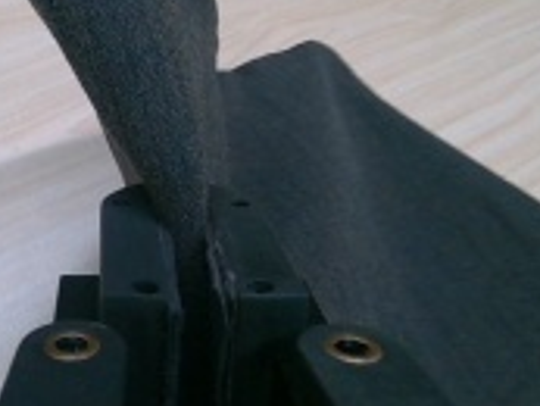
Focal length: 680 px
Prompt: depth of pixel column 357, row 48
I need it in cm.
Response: Roughly 31.1 cm.

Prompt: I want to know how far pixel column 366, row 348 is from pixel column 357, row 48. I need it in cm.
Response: roughly 24.9 cm

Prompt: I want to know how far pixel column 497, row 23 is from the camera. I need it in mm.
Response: Around 353 mm.

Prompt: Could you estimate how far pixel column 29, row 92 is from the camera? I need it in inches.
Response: Approximately 9.5 in.

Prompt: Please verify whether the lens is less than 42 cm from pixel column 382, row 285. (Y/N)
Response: Y.

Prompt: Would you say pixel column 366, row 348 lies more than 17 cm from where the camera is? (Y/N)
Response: N.

